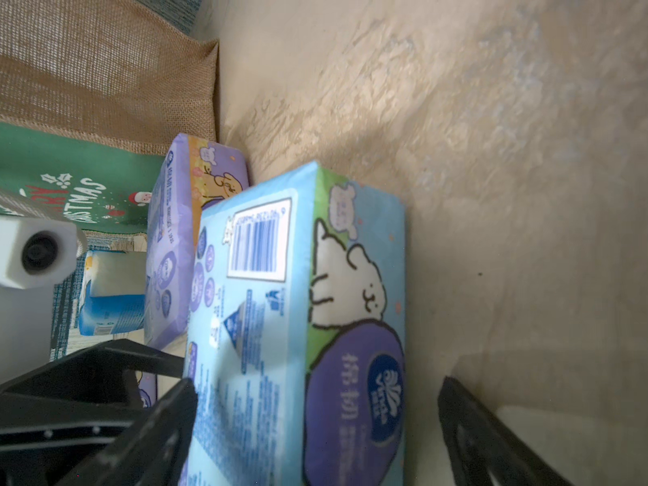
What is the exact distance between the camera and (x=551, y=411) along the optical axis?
0.263 feet

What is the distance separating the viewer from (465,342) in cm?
9.8

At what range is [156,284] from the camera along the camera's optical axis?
186 mm

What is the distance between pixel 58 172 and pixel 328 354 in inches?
11.94

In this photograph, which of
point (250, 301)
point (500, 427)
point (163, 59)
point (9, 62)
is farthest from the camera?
point (163, 59)

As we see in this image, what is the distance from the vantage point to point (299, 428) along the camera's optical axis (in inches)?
2.96

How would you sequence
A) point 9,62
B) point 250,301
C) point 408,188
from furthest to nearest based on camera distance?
point 9,62 → point 408,188 → point 250,301

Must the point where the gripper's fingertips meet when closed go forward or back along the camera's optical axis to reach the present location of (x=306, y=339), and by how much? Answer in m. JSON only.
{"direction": "back", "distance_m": 0.018}

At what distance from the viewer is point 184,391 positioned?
86mm

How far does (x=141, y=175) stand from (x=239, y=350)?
0.25 m

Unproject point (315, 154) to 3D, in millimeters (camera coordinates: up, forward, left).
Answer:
(51, 170, 6)

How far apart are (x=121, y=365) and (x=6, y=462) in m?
0.07

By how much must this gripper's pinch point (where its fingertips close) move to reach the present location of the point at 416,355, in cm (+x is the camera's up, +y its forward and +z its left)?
(0.8, 1.5, -3.8)

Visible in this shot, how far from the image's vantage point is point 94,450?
0.473 ft

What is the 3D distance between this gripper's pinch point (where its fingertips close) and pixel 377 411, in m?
0.02

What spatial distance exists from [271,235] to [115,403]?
0.17m

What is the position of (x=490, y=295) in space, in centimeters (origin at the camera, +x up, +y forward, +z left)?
(-1.6, 9.5, -5.6)

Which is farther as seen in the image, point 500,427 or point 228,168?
point 228,168

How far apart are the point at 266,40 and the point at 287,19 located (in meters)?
0.03

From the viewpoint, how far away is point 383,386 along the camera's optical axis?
0.10m

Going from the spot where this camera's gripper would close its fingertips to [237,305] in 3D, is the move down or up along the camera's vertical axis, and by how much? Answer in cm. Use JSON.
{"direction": "up", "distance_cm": 2.8}

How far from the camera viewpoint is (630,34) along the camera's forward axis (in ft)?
0.25

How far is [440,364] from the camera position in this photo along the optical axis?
10.4 centimetres

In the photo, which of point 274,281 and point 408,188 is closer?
point 274,281

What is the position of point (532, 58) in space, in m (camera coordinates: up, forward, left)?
(0.058, 0.092, -0.069)

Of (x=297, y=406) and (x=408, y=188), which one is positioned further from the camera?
(x=408, y=188)
